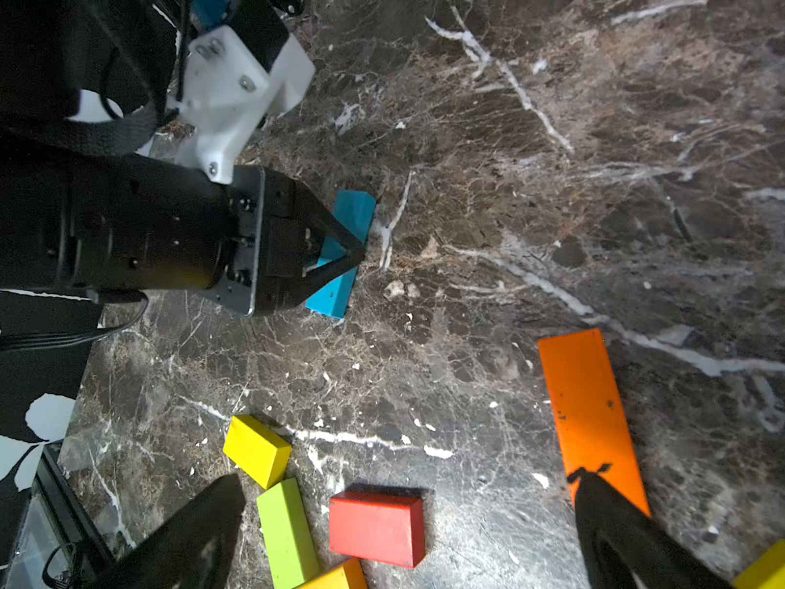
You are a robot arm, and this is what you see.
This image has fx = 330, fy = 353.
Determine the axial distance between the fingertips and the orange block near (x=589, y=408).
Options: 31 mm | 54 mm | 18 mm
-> 54 mm
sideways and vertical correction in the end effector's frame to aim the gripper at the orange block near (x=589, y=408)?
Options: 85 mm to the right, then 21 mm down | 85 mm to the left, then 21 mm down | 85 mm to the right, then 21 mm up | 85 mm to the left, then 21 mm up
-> 85 mm to the right, then 21 mm down
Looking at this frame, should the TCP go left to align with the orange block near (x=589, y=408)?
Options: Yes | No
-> No
